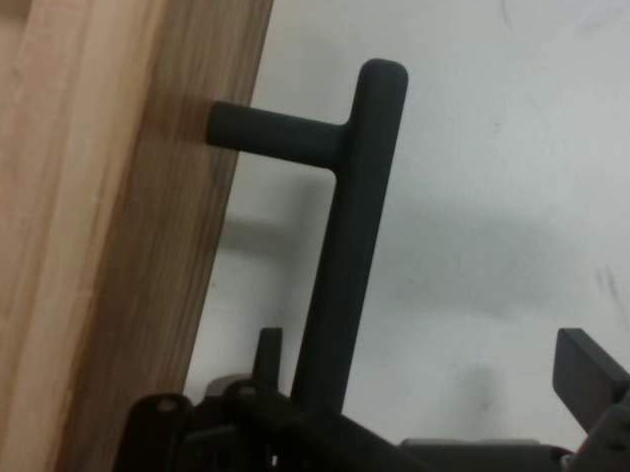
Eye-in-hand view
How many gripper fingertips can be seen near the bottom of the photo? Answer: Two
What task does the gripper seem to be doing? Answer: Reaching for or pulling a handle
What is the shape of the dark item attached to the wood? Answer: It is a long, straight, rounded bar with a post joining it to the wood.
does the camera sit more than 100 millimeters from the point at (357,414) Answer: yes
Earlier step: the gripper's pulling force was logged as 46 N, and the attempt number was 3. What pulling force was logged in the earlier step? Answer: 46 N
